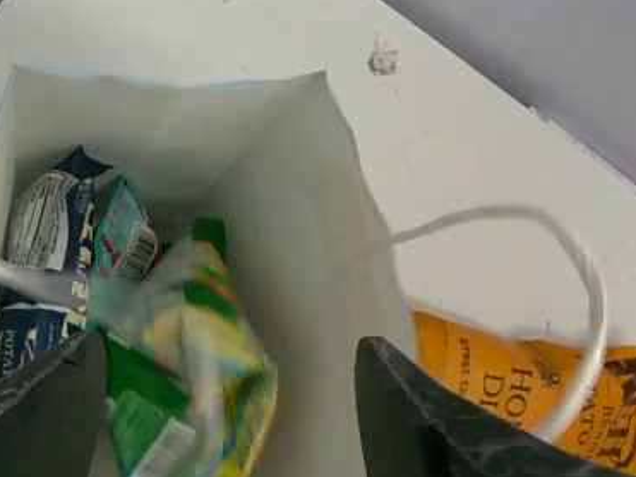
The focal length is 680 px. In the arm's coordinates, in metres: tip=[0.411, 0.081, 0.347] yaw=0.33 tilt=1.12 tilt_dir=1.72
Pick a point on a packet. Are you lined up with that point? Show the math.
Packet: pixel (513, 378)
Going straight down, the gripper lands at: (121, 379)
Gap right in the picture ≈ 0.307 m
Gap up in the picture ≈ 0.012 m
Picture right, in the arm's axes = (cos(yaw), sin(yaw)) = (cos(0.33), sin(0.33)) = (0.946, 0.324)
Picture up, in the arm's axes = (-sin(yaw), cos(yaw)) = (-0.324, 0.946)
Move = gap right × picture right + gap up × picture up = 0.307 × (0.946, 0.324) + 0.012 × (-0.324, 0.946) = (0.287, 0.111) m
New position = tip + move = (0.411, 0.081) + (0.287, 0.111) = (0.698, 0.192) m
Length of the move = √(0.287² + 0.111²) = 0.308 m
Lined up (within 0.02 m)? 0.308 ≥ 0.02, so no
